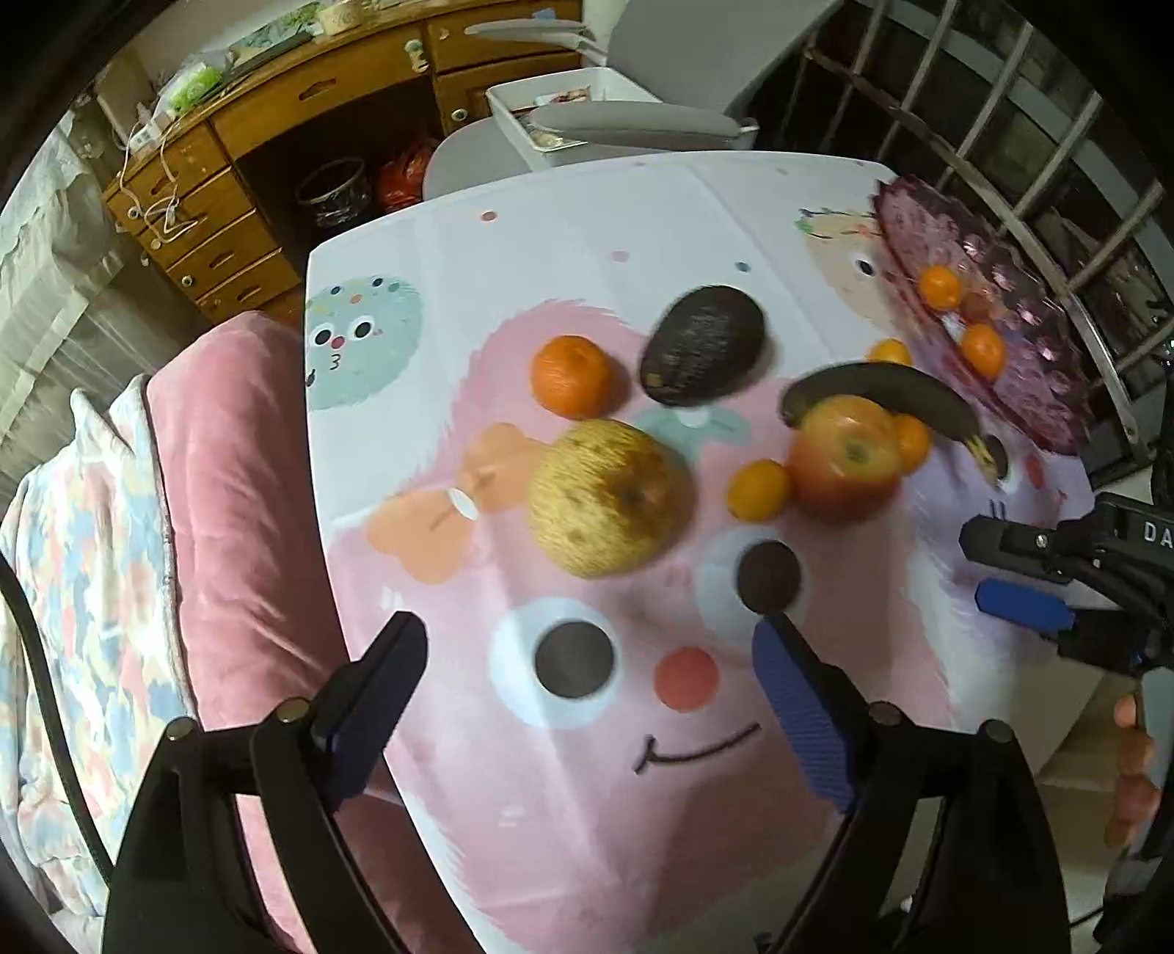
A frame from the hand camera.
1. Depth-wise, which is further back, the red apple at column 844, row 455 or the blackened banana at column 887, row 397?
The blackened banana.
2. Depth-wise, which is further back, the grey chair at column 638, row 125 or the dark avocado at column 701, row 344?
The grey chair.
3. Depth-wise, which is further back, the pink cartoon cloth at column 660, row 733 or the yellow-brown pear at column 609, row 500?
The pink cartoon cloth.
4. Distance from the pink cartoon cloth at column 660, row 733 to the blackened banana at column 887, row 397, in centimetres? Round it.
Approximately 23 centimetres.
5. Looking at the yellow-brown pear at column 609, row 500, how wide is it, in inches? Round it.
Approximately 3 inches.
